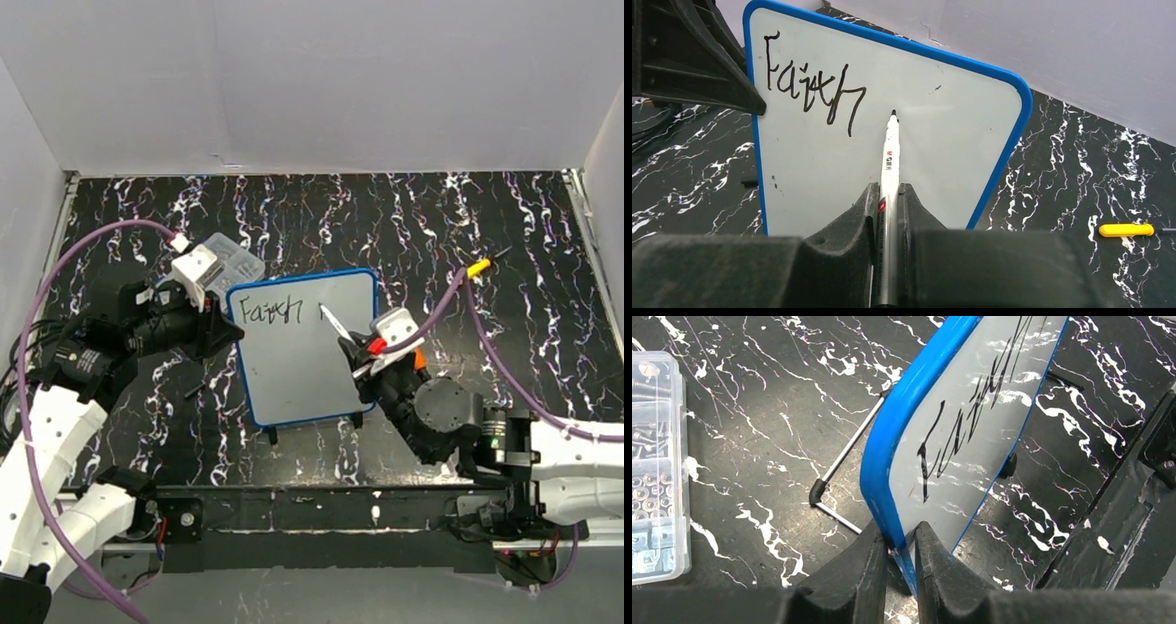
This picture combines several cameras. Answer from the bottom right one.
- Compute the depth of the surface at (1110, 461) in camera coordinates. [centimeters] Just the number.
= 44.8
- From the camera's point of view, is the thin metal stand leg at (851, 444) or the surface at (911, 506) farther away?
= thin metal stand leg at (851, 444)
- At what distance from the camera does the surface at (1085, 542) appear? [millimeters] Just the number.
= 412
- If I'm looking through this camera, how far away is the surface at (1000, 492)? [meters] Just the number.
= 0.404
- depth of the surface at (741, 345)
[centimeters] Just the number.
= 38.4
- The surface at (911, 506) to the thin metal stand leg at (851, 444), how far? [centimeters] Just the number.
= 27.5
